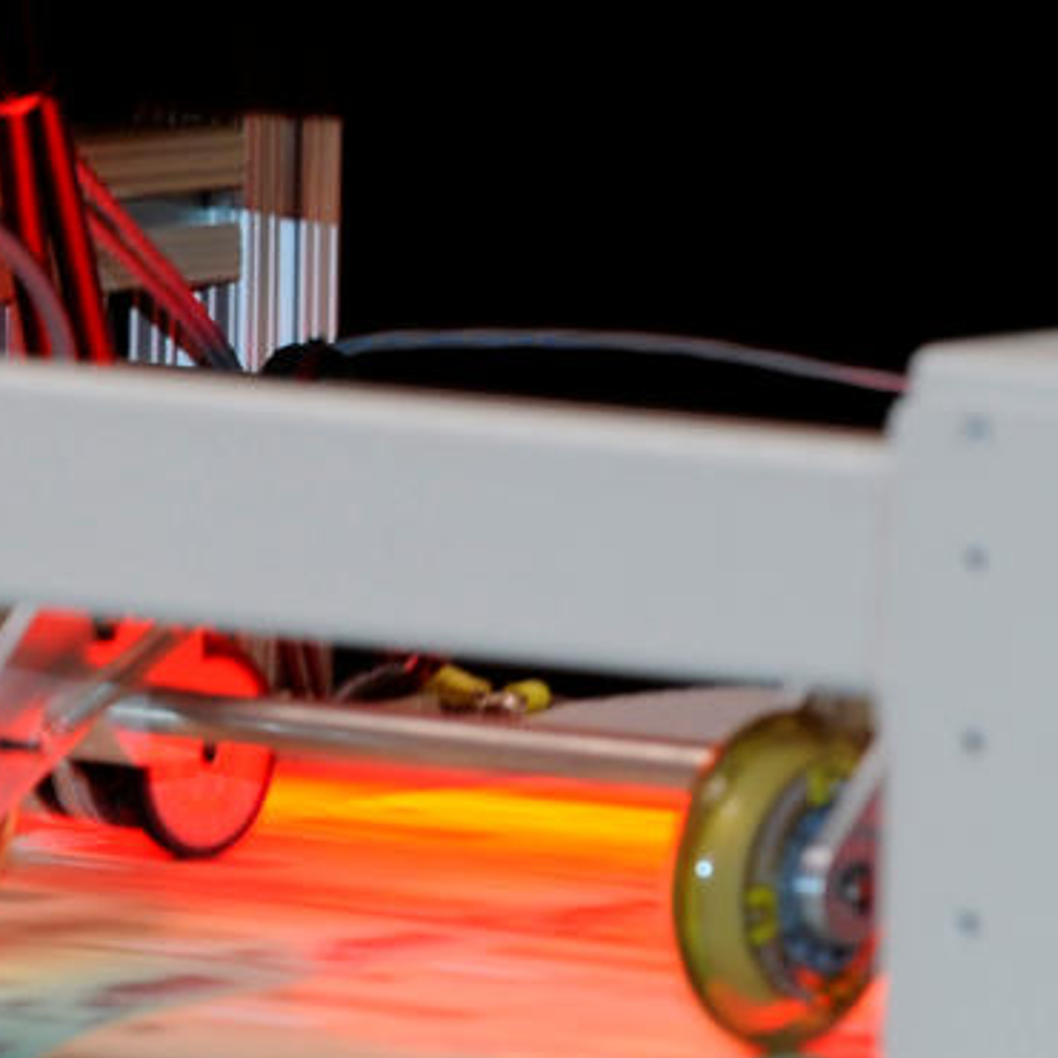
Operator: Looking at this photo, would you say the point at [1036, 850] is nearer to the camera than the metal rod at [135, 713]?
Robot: yes
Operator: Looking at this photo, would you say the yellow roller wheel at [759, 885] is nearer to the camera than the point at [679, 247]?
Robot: yes
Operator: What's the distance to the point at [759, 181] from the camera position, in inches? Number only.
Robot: 102.4
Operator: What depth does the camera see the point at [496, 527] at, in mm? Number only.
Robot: 1554
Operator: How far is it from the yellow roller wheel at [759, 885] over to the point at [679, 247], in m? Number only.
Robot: 0.975
